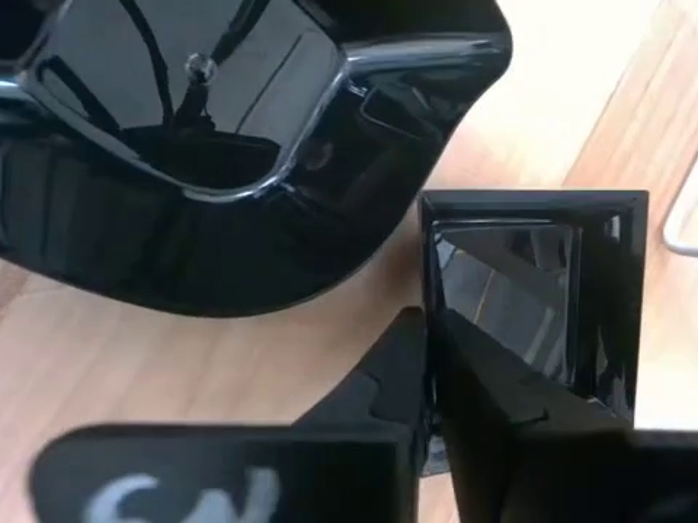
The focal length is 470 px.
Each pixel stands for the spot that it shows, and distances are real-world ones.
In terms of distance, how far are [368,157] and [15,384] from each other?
0.250 feet

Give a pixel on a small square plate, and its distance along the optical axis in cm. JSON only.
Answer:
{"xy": [537, 291], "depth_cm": 11.4}

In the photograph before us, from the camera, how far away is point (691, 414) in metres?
0.141

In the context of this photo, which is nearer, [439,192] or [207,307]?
[207,307]

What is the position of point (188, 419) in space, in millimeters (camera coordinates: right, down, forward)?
(-32, 32, 98)

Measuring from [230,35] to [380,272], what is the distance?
56mm

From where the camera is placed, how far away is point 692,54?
12.6cm

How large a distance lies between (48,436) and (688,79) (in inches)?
7.00

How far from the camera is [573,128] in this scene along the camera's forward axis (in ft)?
0.383

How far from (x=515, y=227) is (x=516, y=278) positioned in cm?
1.3

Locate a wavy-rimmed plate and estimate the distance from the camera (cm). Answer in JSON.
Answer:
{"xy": [195, 146], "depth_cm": 9.1}

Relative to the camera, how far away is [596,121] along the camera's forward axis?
0.389ft

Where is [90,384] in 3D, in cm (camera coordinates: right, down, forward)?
(-4.8, 2.3, 9.2)

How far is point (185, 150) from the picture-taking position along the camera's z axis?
9.0cm

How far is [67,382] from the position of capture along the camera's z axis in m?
0.091

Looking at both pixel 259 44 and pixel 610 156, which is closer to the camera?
pixel 259 44

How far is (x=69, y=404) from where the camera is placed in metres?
0.092

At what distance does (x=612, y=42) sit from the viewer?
0.387 ft

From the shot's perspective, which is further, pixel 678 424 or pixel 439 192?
pixel 678 424
